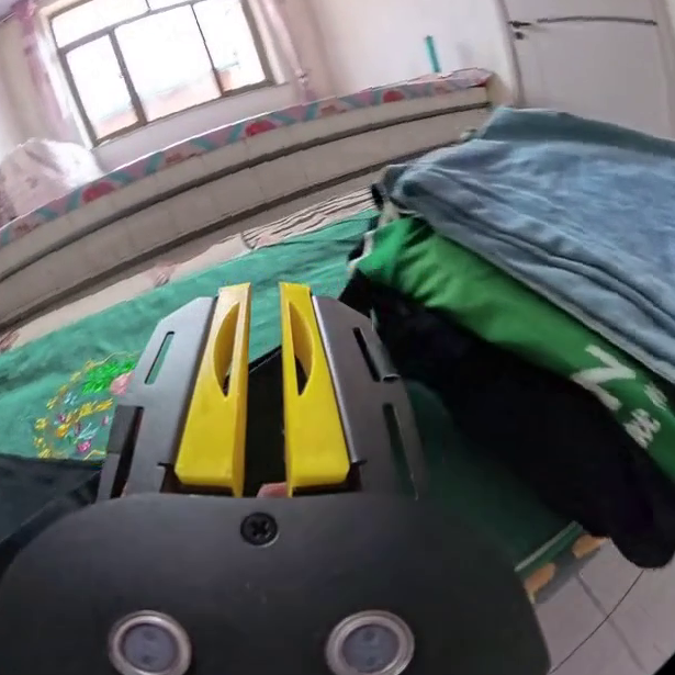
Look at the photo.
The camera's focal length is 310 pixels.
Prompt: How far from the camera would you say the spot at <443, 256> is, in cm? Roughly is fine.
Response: 38 centimetres.

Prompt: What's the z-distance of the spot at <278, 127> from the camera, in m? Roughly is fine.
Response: 1.63 metres.

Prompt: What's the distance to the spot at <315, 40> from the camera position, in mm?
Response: 3117 millimetres.

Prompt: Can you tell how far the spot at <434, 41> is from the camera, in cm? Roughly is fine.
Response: 216 centimetres.

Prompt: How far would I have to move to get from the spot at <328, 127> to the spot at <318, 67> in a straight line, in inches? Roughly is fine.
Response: 115 inches.

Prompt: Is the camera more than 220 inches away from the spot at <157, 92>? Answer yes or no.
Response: No.

